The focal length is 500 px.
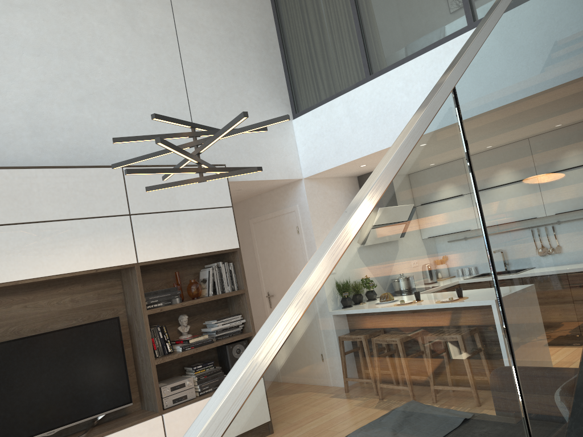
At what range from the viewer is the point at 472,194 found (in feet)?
3.13

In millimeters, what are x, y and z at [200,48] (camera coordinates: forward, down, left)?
(5228, -1766, 940)

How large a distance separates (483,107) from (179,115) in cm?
420

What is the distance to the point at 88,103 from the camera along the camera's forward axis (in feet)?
14.2

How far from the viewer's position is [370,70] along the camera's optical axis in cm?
507

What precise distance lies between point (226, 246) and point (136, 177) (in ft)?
3.29

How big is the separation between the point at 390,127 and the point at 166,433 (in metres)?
3.34

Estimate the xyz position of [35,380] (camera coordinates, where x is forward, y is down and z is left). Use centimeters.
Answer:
(354, 114, 179)

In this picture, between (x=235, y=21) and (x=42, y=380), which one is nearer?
(x=42, y=380)

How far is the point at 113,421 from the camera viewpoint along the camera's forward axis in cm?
389

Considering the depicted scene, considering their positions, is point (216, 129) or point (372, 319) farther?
point (216, 129)

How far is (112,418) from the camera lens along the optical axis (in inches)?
156

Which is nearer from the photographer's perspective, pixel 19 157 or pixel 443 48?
pixel 19 157

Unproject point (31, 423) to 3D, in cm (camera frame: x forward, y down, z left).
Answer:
(347, 141, 179)

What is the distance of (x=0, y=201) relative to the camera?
135 inches

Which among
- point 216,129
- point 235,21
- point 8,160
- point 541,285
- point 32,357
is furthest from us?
point 235,21

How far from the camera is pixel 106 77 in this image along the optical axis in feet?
14.7

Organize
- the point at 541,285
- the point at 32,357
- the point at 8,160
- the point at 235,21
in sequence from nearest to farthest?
1. the point at 541,285
2. the point at 32,357
3. the point at 8,160
4. the point at 235,21

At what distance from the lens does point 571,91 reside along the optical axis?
143cm

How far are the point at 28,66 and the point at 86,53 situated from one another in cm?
52

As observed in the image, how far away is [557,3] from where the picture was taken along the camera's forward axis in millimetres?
1492

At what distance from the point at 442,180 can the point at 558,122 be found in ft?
2.08

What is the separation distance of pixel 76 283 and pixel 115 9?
2.53 m
